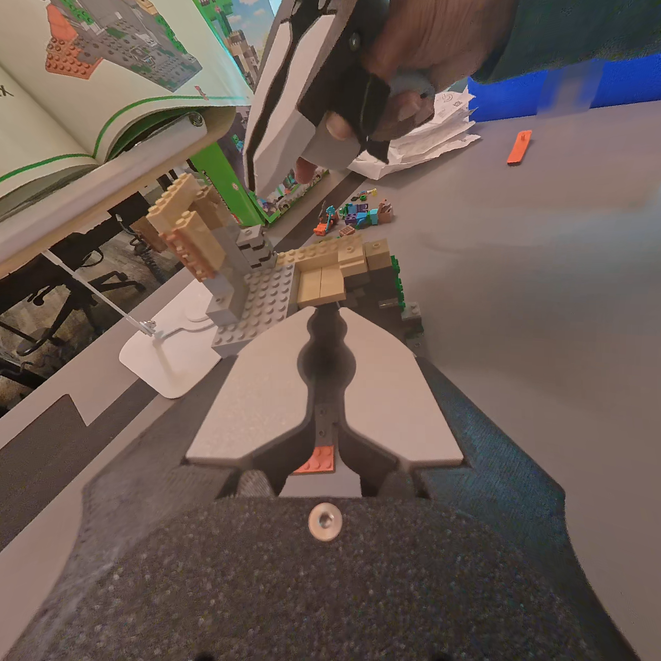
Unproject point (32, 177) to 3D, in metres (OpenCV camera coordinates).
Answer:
(-0.197, -0.101, 0.184)

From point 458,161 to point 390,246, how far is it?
20.5 centimetres

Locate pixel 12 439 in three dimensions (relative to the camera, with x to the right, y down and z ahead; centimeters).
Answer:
(-36.5, 12.5, 31.9)

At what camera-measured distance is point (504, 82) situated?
417mm

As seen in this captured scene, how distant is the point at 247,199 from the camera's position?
42.5cm

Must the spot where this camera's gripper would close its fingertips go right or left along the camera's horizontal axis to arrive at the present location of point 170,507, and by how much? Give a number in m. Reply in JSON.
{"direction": "left", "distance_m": 0.030}

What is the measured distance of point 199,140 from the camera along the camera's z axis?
27.6 cm

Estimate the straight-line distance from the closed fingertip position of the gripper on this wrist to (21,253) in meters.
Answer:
0.244

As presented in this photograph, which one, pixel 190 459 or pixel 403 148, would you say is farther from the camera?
pixel 403 148

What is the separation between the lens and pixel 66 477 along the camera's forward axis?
0.854 feet

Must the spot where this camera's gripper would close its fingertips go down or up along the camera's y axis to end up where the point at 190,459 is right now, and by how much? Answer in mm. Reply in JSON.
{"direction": "down", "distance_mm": 38}

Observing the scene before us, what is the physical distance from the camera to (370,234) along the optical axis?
1.180 feet

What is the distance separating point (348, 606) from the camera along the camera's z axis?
0.040m

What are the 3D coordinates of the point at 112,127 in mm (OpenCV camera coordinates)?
(-162, -150, 206)

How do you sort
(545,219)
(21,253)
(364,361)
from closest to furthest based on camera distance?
(364,361)
(21,253)
(545,219)

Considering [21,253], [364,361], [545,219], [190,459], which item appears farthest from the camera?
[545,219]

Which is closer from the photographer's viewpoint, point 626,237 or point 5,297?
point 626,237

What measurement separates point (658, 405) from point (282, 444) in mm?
224

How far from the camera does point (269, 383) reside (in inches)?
3.26

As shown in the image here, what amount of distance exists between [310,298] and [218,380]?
10.6 centimetres

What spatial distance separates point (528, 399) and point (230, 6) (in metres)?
0.540

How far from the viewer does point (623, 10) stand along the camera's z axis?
14.7 centimetres

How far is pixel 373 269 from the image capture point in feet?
0.611

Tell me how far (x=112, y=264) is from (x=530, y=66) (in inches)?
124.24

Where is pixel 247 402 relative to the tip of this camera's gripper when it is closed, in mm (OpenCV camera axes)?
(-22, 29, -67)

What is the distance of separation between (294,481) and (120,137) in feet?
0.979

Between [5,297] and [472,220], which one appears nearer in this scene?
[472,220]
